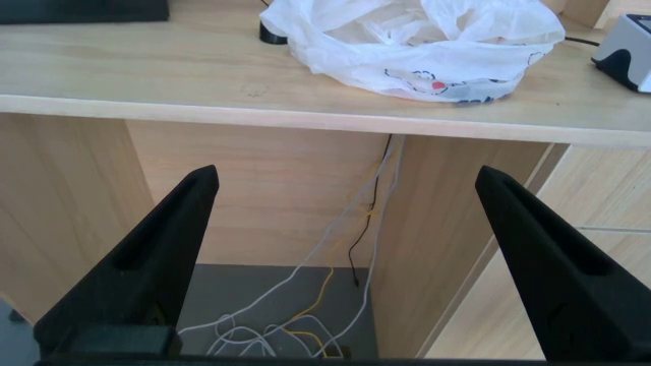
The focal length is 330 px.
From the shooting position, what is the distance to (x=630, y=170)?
396mm

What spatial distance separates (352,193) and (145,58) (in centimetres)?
70.9

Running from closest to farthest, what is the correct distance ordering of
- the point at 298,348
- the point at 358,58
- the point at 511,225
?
the point at 511,225, the point at 358,58, the point at 298,348

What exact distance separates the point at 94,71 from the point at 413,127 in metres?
0.35

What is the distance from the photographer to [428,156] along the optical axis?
710 millimetres

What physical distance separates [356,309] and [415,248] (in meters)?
0.49

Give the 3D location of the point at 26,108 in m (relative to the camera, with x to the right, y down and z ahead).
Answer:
(-0.287, -0.079, 0.321)

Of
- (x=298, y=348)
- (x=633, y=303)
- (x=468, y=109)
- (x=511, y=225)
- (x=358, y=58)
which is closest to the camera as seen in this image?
(x=633, y=303)

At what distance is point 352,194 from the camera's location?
1012mm

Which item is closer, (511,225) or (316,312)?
(511,225)

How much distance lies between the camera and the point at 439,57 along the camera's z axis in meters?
0.34

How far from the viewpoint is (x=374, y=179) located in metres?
0.96

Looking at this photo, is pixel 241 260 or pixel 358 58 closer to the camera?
pixel 358 58

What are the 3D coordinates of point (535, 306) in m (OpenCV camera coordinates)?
(0.063, 0.035, 0.097)

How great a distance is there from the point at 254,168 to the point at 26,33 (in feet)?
1.90

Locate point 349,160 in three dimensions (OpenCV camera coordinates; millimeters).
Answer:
(74, -80, 925)

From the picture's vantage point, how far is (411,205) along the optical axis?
808 mm

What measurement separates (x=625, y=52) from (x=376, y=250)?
812mm

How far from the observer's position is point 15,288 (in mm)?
575

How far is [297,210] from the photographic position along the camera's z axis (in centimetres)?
106.6

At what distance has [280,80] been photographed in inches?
14.76

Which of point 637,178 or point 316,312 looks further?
point 316,312

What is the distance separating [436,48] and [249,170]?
70.5cm
